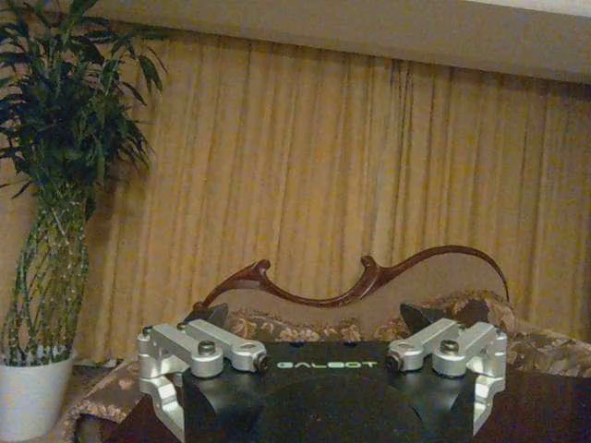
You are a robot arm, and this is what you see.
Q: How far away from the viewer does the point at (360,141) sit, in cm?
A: Estimated at 249.0 cm.
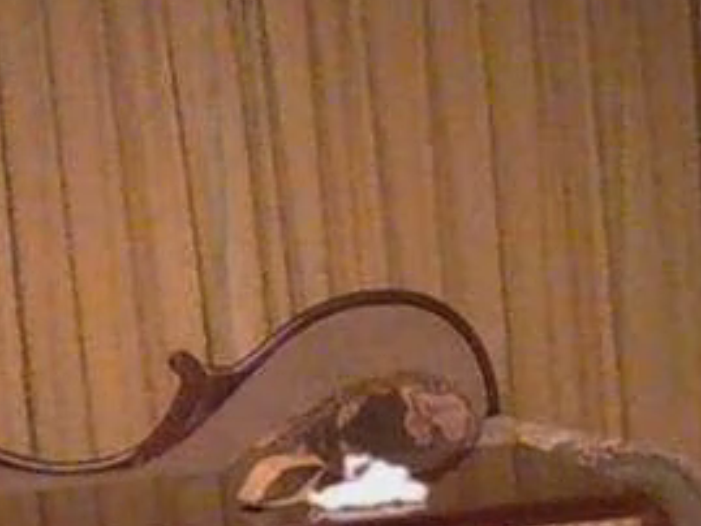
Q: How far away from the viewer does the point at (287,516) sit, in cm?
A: Estimated at 107.6 cm.
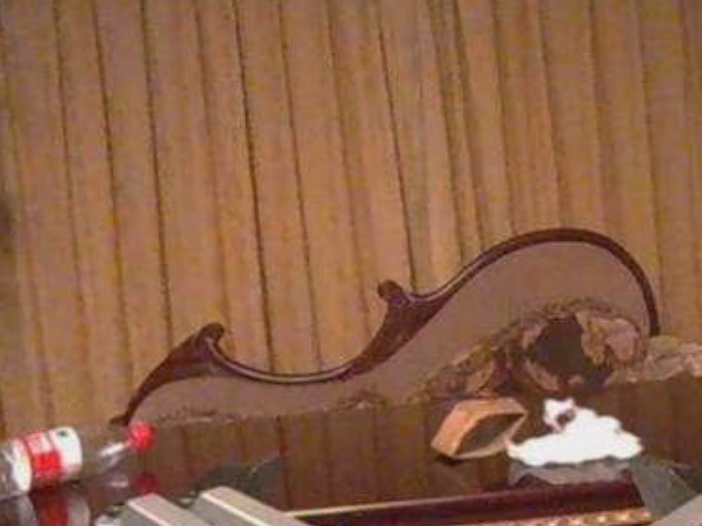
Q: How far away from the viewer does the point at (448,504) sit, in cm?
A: Estimated at 64.6 cm.
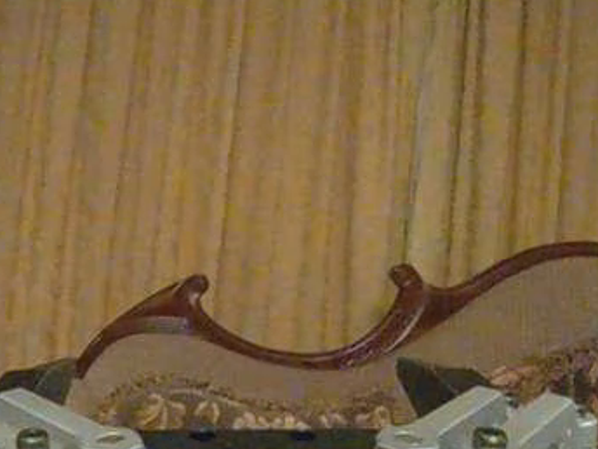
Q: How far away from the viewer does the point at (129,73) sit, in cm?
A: Estimated at 228.2 cm.
